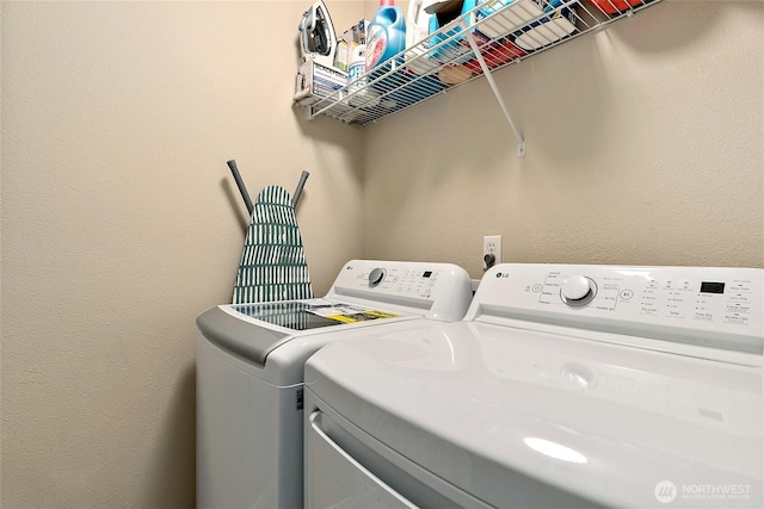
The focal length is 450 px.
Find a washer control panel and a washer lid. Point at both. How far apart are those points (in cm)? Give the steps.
Washer control panel: at (407, 286), depth ≈ 138.5 cm
Washer lid: at (282, 323), depth ≈ 112.5 cm
Offset across the image ≈ 33.7 cm
Depth offset = 138.5 - 112.5 = 26.0 cm
Total distance = √(offset across the image² + depth offset²) = √(33.7² + 26.0²) = 42.6 cm
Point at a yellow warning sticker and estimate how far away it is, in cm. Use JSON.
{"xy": [362, 316], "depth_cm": 125.5}
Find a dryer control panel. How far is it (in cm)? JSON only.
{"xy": [633, 302], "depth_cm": 95.6}
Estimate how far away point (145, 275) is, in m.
1.407
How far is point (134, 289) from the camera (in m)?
1.389
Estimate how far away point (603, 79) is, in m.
1.210
